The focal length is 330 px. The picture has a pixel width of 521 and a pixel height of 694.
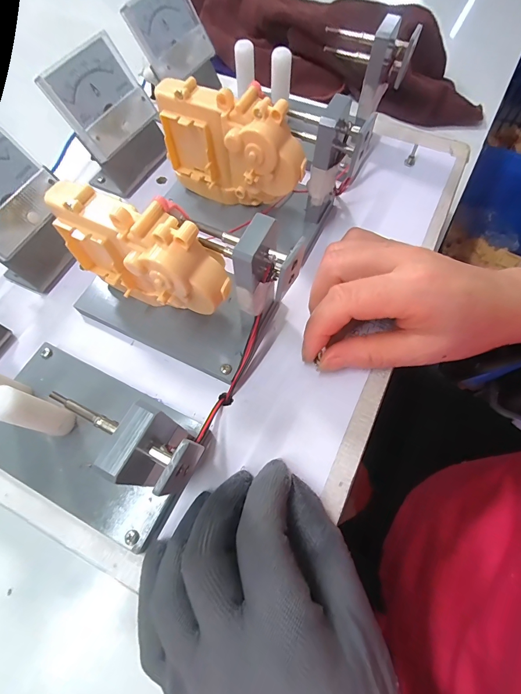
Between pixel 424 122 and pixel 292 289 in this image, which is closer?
pixel 292 289

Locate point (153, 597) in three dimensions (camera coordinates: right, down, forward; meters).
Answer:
(-0.046, 0.108, 0.144)

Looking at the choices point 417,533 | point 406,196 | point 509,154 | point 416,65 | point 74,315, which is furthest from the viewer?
point 509,154

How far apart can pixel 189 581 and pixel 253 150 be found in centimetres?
22.1

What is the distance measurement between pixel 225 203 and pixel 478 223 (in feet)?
3.17

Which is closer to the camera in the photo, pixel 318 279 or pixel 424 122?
pixel 318 279

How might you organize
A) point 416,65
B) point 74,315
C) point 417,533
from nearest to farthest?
1. point 74,315
2. point 417,533
3. point 416,65

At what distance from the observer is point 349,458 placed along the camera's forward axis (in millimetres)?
189

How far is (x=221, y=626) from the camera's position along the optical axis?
0.428ft

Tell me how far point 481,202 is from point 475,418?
71.4 centimetres

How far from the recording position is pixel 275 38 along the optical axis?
43.5 centimetres

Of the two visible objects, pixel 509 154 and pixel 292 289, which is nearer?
pixel 292 289

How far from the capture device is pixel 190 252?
0.519 feet

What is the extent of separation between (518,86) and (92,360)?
1.71 metres

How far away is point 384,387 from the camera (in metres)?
0.20

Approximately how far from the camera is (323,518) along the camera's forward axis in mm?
164

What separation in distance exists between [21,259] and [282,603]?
0.810 feet

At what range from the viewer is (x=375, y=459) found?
19.34 inches

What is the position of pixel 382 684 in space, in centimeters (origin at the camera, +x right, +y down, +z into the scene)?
(4.8, 13.3, 13.2)

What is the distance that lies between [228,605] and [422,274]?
0.578 ft

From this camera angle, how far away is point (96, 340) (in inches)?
8.69

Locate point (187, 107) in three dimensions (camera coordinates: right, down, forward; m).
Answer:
(-0.044, -0.145, 0.201)

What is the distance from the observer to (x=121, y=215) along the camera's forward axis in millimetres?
154
